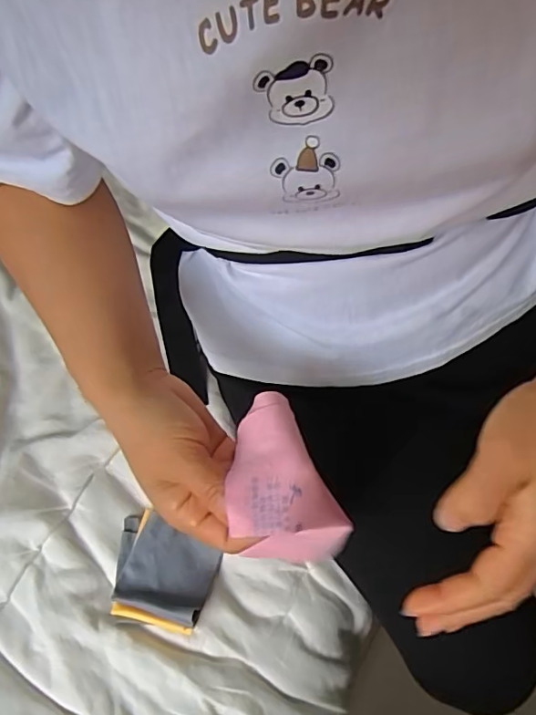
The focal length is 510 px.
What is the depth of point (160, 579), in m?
0.434
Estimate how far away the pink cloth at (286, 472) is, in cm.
28.2
